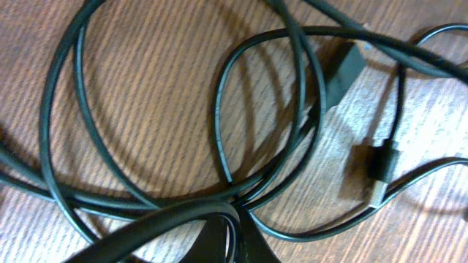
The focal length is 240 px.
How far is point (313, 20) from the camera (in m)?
0.113
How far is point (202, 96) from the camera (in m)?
0.106
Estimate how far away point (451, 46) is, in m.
0.128
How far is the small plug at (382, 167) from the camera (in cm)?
12.0
